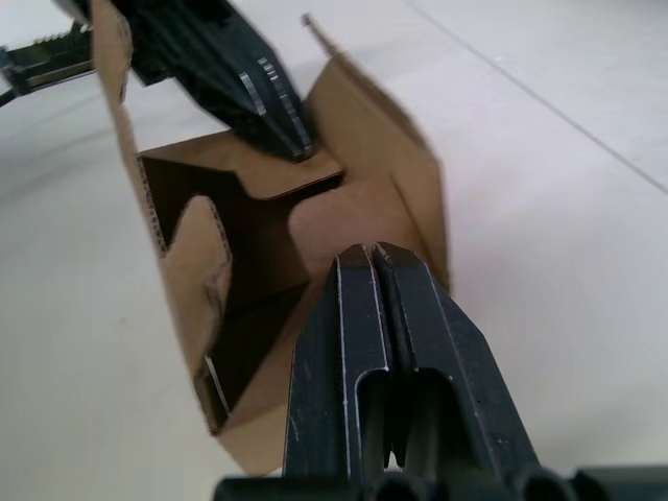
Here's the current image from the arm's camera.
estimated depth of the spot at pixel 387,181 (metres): 0.113
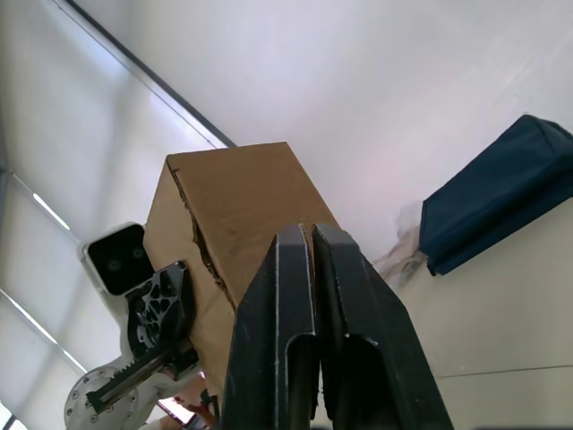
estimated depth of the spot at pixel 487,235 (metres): 0.480
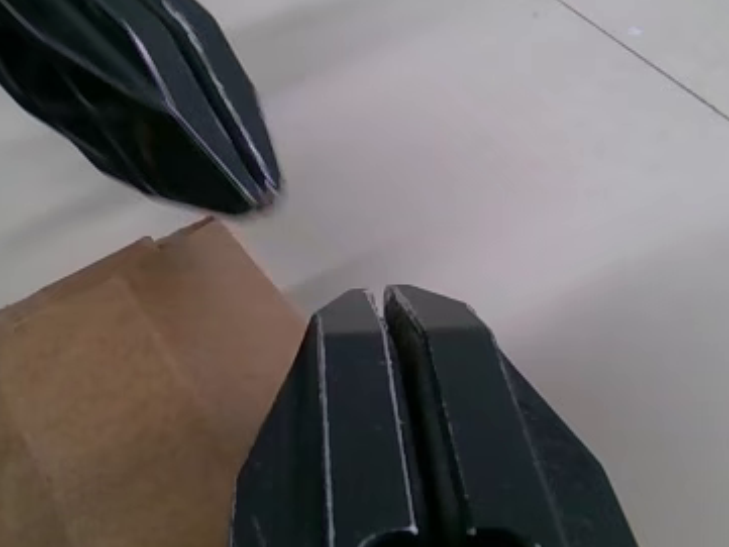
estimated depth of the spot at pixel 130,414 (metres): 0.108
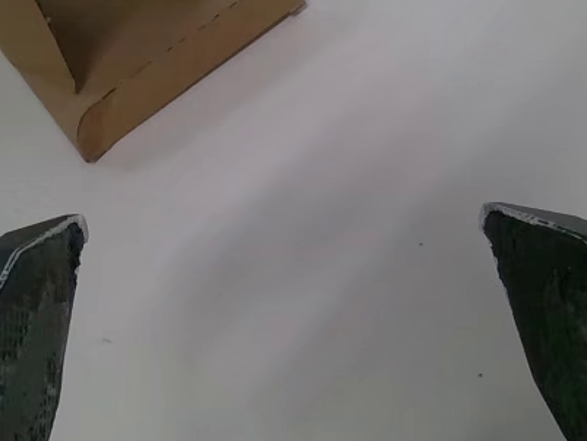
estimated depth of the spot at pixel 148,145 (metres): 0.188
